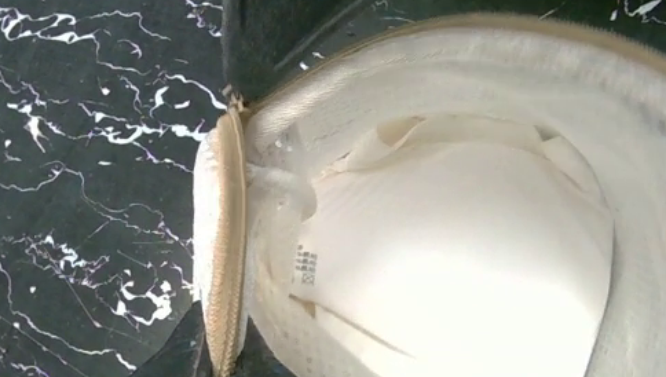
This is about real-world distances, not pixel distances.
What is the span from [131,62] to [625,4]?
315 mm

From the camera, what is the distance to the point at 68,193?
40.3cm

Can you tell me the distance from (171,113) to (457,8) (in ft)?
0.642

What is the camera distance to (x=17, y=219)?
40.4cm

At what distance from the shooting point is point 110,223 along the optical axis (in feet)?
1.270

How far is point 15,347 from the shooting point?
0.367 meters

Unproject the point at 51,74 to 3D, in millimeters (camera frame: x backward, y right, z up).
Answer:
(-446, -220, 90)

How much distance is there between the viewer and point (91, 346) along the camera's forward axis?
1.171 feet

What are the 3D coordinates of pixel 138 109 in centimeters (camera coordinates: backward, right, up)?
(-41.6, -13.9, 5.7)

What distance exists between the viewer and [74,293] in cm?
37.3

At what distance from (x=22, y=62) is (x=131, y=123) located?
129 mm

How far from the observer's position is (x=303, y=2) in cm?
15.8

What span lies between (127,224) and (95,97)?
110 mm

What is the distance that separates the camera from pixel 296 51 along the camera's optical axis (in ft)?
0.539

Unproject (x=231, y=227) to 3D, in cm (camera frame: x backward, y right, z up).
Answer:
(-13.4, -2.3, -0.9)

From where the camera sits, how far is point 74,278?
0.377 meters

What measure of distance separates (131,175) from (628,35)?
0.309 metres
